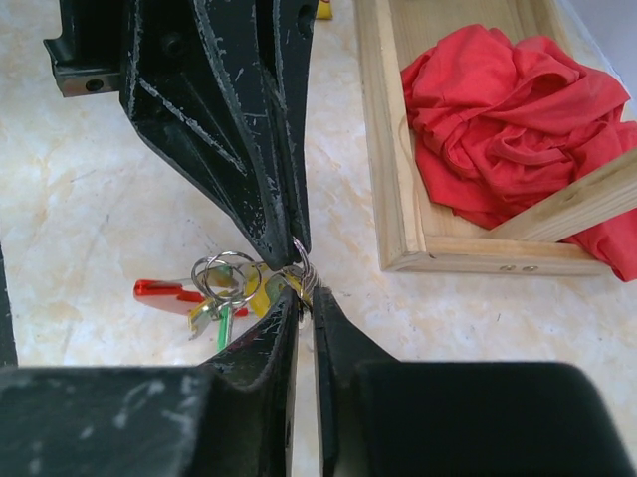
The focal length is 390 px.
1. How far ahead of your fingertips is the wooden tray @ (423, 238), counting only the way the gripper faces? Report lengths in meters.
About 0.111 m.
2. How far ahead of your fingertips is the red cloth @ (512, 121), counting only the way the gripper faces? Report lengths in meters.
About 0.207 m.
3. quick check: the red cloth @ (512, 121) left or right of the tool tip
Right.
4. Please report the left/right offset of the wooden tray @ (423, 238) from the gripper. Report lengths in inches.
3.3 in right.
